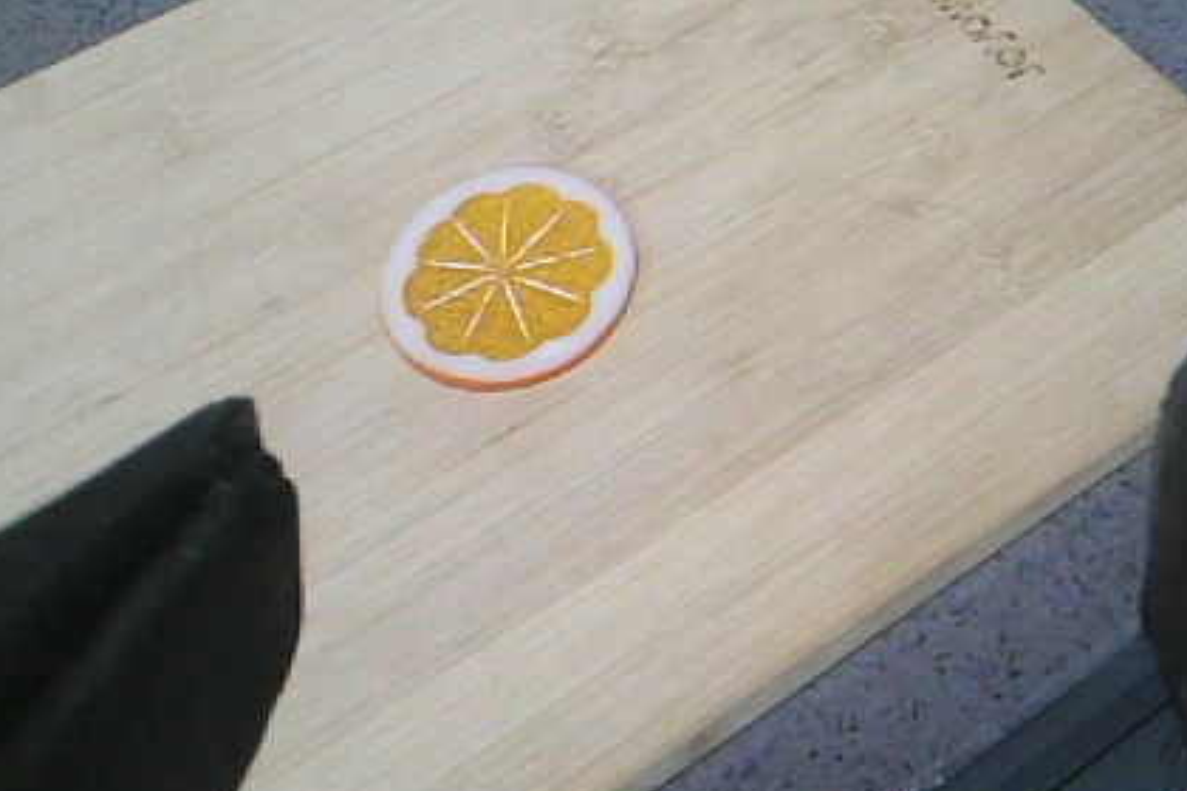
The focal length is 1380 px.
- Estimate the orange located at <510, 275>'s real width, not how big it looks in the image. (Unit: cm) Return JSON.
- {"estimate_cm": 5.5}
